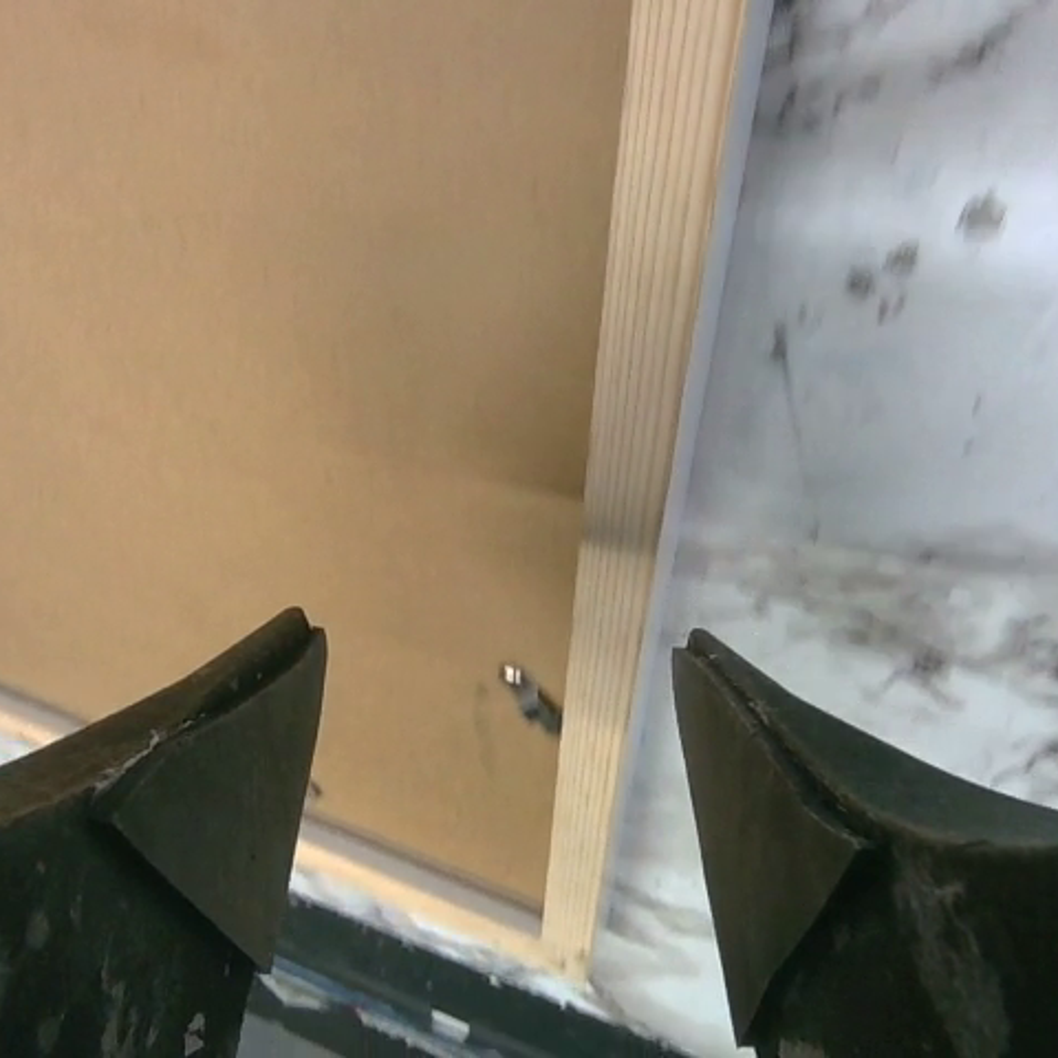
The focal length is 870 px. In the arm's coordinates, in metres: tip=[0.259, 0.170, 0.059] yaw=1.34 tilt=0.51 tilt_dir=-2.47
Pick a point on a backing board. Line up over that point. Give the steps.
Backing board: at (214, 307)
Where the gripper would land: (576, 536)
Error right in the image ≈ -0.084 m
Error up in the image ≈ 0.039 m
Image right, in the arm's axes = (cos(yaw), sin(yaw)) = (cos(1.34), sin(1.34)) = (0.229, 0.973)
Image up, in the arm's axes = (-sin(yaw), cos(yaw)) = (-0.973, 0.229)
Move = error right × image right + error up × image up = -0.084 × (0.229, 0.973) + 0.039 × (-0.973, 0.229) = (-0.057, -0.073) m
Target = tip + move = (0.259, 0.170) + (-0.057, -0.073) = (0.202, 0.097) m
Distance to move = √((-0.057)² + (-0.073)²) = 0.093 m
Lined up before moving (within 0.02 m)? 0.093 ≥ 0.02, so no
